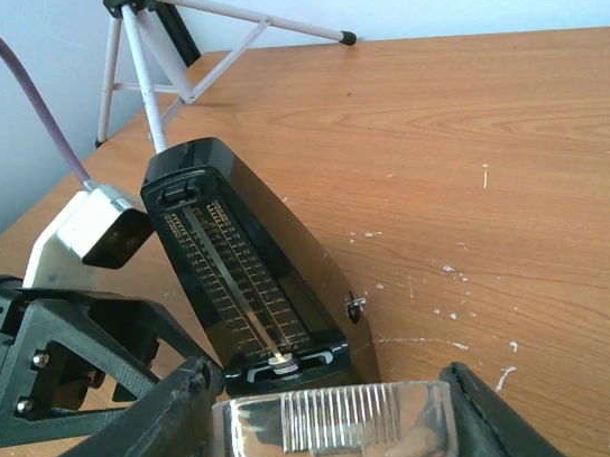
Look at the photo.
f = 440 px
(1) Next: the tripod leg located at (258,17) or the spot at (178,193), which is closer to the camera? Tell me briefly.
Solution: The spot at (178,193) sits closer.
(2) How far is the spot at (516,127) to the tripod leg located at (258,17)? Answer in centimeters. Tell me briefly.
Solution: roughly 36 centimetres
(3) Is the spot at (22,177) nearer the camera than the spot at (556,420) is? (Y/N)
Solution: N
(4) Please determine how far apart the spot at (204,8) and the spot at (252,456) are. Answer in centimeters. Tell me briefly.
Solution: ~57 centimetres
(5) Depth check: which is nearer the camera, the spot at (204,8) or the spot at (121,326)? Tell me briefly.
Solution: The spot at (121,326) is closer to the camera.
